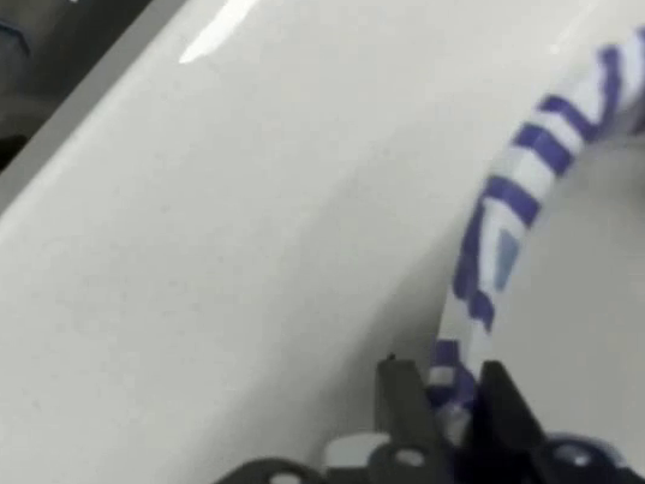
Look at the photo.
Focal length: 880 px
Say whether pixel (369, 216) is located less than 40 centimetres from the camera that shot this. (yes/no)
Yes.
Say whether the patterned bowl located at (641, 269) is located less than 40 centimetres from the camera that shot this. (yes/no)
Yes.
Say whether pixel (445, 407) is located less than 33 centimetres from the camera that shot this. (yes/no)
Yes.
Say whether pixel (115, 87) is located less than 31 centimetres from the camera that shot this. (yes/no)
Yes.
Say whether pixel (64, 209) is located less than 30 centimetres from the camera that shot this. (yes/no)
Yes.
Say whether pixel (581, 274) is located less than 40 centimetres from the camera that shot this. (yes/no)
Yes.
Distance of pixel (430, 309) from the lens (centimetres)? Leave out the unit.
19.9
